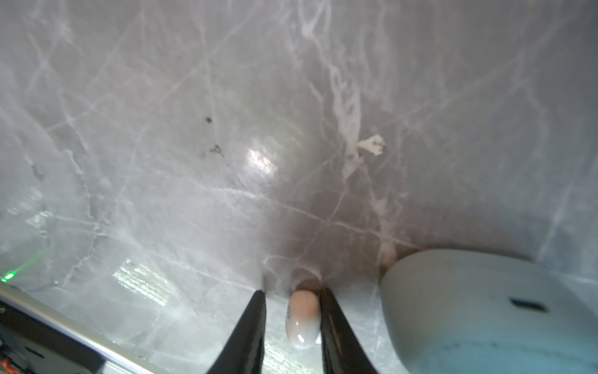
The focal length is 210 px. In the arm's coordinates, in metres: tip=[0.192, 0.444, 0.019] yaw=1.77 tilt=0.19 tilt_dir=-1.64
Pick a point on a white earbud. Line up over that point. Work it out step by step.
White earbud: at (302, 319)
Where the gripper would land: (289, 300)
Offset right in the image ≈ 0.007 m
Offset up in the image ≈ 0.000 m
Image right, in the arm's axes = (cos(yaw), sin(yaw)) = (cos(1.77), sin(1.77)) = (-0.198, 0.980)
Image up, in the arm's axes = (-sin(yaw), cos(yaw)) = (-0.980, -0.198)
Move = offset right × image right + offset up × image up = 0.007 × (-0.198, 0.980) + 0.000 × (-0.980, -0.198) = (-0.001, 0.007) m
New position = tip + move = (0.192, 0.444) + (-0.001, 0.007) = (0.191, 0.451) m
Distance to move = √((-0.001)² + 0.007²) = 0.007 m
Lined up already (within 0.02 m)? 0.007 < 0.02, so yes
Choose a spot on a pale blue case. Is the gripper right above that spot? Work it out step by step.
Pale blue case: at (485, 307)
Where the gripper would land: (289, 300)
Offset right in the image ≈ 0.056 m
Offset up in the image ≈ 0.034 m, ignoring height (the point only appears below the landing spot because of the viewpoint)
Image right, in the arm's axes = (cos(yaw), sin(yaw)) = (cos(1.77), sin(1.77)) = (-0.198, 0.980)
Image up, in the arm's axes = (-sin(yaw), cos(yaw)) = (-0.980, -0.198)
Move = offset right × image right + offset up × image up = 0.056 × (-0.198, 0.980) + 0.034 × (-0.980, -0.198) = (-0.044, 0.048) m
New position = tip + move = (0.192, 0.444) + (-0.044, 0.048) = (0.148, 0.492) m
Distance to move = √((-0.044)² + 0.048²) = 0.065 m
Lined up (within 0.02 m)? 0.065 ≥ 0.02, so no
